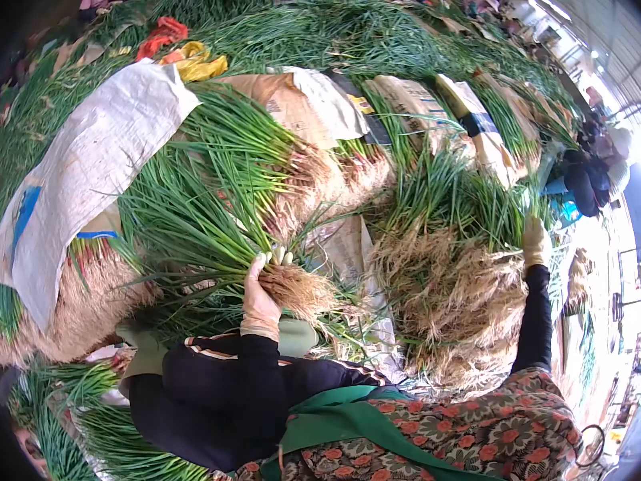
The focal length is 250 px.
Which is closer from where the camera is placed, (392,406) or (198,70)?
(392,406)

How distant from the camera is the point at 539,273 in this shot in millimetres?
329

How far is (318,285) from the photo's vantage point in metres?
0.401

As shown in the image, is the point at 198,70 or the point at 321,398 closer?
the point at 321,398

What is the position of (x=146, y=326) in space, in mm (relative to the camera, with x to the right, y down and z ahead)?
(-526, 253, 568)

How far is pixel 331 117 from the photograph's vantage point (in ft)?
2.517

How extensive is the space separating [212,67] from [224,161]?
0.647 m

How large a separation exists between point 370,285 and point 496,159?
2.730ft

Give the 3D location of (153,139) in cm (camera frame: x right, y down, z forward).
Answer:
(-44.2, -26.2, 49.5)

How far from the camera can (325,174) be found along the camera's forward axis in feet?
2.033

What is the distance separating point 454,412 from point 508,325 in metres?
0.486

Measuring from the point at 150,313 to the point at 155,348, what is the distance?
13.1 centimetres

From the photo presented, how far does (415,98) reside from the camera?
842 mm

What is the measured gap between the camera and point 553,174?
3.919ft

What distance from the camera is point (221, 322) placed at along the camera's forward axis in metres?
0.590

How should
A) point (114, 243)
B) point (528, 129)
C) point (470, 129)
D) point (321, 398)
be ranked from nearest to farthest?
point (321, 398), point (114, 243), point (470, 129), point (528, 129)

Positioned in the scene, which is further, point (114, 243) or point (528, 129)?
point (528, 129)

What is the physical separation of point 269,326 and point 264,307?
35 millimetres

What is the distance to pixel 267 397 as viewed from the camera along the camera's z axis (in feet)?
1.060

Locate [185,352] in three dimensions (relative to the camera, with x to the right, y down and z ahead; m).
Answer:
(-0.227, 0.183, 0.333)

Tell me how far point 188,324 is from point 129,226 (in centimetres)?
30.8

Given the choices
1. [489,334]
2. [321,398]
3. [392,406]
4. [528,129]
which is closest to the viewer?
[392,406]

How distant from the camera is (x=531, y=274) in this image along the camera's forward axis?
1.147 ft
